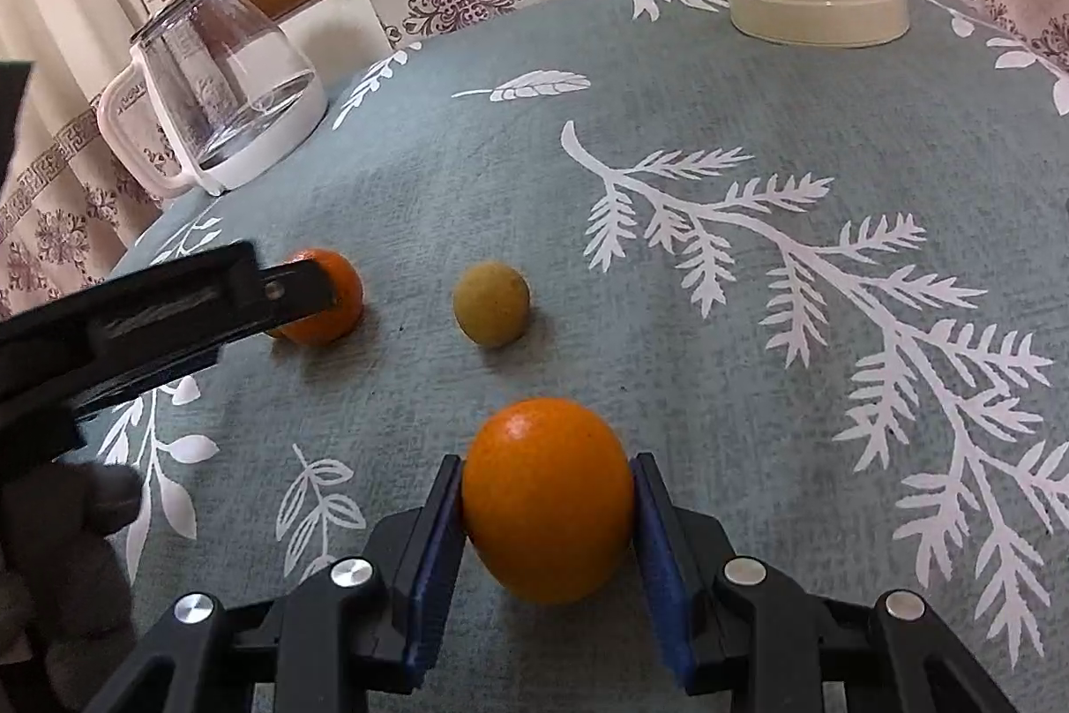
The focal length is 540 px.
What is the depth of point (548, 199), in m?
0.224
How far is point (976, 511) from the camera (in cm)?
9.3
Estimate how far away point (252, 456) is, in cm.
18.6
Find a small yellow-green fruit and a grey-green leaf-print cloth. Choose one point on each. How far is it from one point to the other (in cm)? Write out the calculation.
Small yellow-green fruit: at (491, 292), depth ≈ 17.0 cm
Grey-green leaf-print cloth: at (819, 280), depth ≈ 15.1 cm
Offset in the image plane ≈ 10.1 cm
Depth offset = 17.0 - 15.1 = 1.9 cm
Distance = √(offset in the image plane² + depth offset²) = √(10.1² + 1.9²) = 10.3 cm
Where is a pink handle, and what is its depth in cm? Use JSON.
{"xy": [114, 137], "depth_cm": 33.2}
